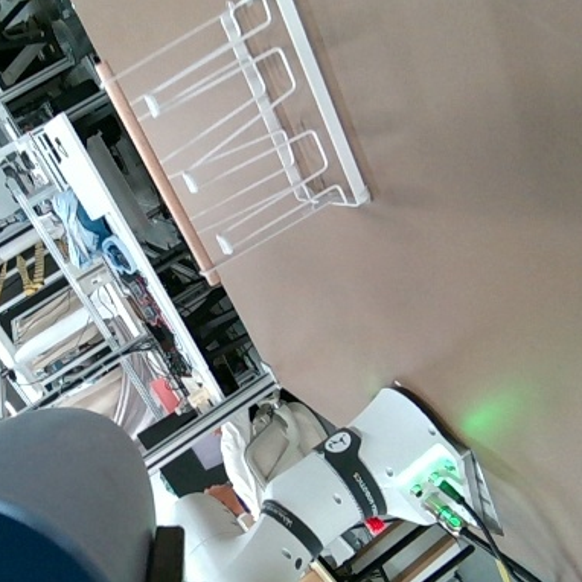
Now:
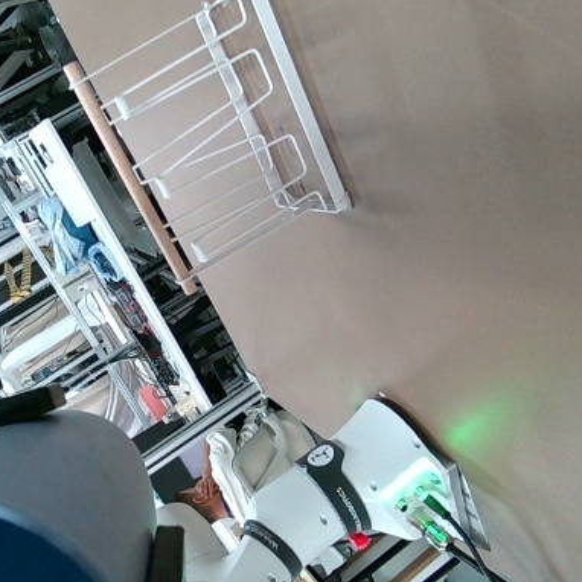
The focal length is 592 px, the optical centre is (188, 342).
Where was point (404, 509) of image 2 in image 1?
[419, 494]
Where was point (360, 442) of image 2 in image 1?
[376, 429]
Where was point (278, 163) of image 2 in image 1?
[299, 158]
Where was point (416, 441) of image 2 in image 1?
[431, 428]
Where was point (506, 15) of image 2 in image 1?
[525, 19]
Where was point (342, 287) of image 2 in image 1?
[359, 278]
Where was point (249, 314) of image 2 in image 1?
[265, 306]
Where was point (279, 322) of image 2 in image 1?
[296, 313]
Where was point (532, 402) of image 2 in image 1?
[546, 389]
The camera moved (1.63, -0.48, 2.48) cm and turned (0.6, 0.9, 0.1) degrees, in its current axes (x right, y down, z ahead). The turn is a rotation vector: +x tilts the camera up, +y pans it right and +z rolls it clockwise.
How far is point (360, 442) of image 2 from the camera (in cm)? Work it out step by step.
Match in image 1: (376, 429)
Lens distortion: small
With the camera's turn undone = (376, 429) rotated by (-0.6, -0.9, -0.1) degrees = (366, 435)
Disparity in y = 435 − 442 = -7 px, too small to triangulate
Depth by eye ≈ 78.1 cm
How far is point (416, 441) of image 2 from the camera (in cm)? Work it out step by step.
Match in image 1: (431, 428)
Lens distortion: small
With the camera's turn undone = (431, 428) rotated by (-0.6, -0.9, -0.1) degrees = (421, 433)
Disparity in y = 433 − 441 = -8 px, too small to triangulate
Depth by eye ≈ 75.2 cm
